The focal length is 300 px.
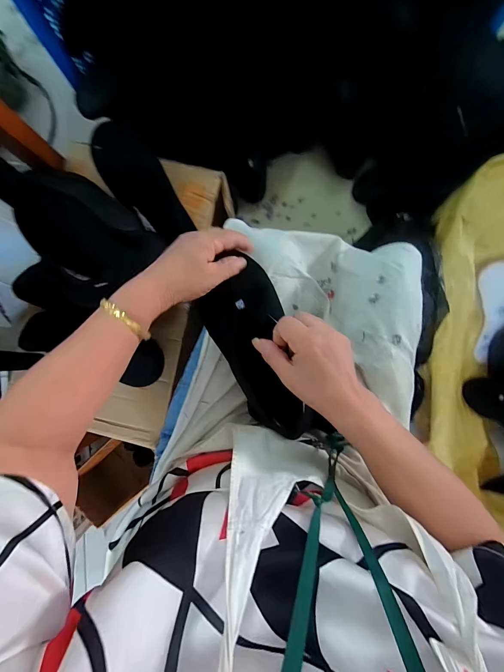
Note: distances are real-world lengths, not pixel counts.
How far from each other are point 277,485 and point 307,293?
0.283 metres

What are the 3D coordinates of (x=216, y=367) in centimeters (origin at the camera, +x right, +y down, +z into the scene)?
(-5.0, 4.4, 42.8)

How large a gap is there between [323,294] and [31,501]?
0.423 m

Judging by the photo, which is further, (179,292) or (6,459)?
(179,292)

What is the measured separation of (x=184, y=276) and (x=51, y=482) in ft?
0.740

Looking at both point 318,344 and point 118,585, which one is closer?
point 118,585

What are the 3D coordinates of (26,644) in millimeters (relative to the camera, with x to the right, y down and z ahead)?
(-115, 158, 156)

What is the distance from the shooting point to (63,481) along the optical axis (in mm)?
281

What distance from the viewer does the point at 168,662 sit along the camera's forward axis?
16.0 cm

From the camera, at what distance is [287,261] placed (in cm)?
43.5

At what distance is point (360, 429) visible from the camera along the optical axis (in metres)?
0.315

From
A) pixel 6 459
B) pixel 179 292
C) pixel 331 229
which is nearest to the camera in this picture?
pixel 6 459

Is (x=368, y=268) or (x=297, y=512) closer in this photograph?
(x=297, y=512)

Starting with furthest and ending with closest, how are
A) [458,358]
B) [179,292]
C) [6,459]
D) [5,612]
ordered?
[458,358], [179,292], [6,459], [5,612]

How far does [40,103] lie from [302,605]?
1290 mm

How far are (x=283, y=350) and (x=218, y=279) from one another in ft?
0.359

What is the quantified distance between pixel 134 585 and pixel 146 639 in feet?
0.083

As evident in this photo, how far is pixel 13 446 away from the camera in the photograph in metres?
0.248

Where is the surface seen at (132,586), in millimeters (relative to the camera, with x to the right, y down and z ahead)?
(-69, 145, 177)

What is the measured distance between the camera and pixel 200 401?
1.404 feet

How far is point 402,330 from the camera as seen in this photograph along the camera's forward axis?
418 millimetres

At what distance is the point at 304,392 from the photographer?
0.326 metres

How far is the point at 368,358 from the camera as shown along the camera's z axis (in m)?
0.412
